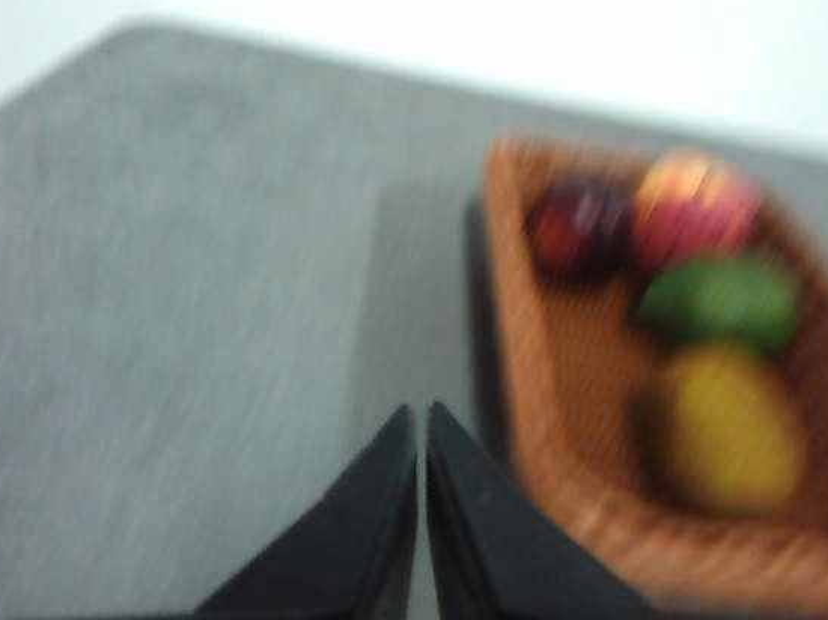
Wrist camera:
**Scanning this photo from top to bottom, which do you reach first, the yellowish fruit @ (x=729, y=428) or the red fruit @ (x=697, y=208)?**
the red fruit

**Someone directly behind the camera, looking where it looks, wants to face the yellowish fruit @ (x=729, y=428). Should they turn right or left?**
right

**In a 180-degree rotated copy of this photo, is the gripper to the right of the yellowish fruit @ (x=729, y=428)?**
yes

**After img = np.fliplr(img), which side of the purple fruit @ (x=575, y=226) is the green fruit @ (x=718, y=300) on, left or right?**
left

